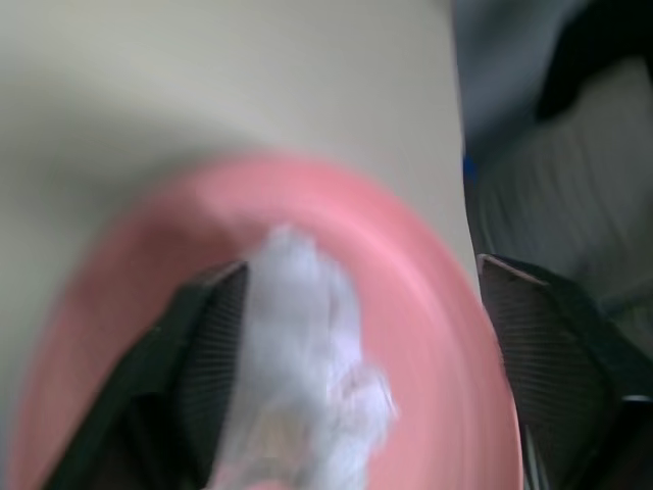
Operator: Estimate the distance between the camera and point column 565, row 299.
Robot: 71 mm
Operator: What is the distance between the camera and point column 578, row 307?
Robot: 69 mm
Operator: Taking point column 581, row 314 as the closer one, how much farther is point column 492, row 472?
Robot: 105 mm
Operator: Which object, point column 510, row 347 or point column 387, row 289, has more distance to the camera?
Robot: point column 387, row 289
Operator: Depth of point column 237, row 351 from the viewer?
Robot: 92 mm
Operator: Estimate, in the real 3D scene, the distance from point column 565, row 299 to point column 387, row 289.
Robot: 129 mm
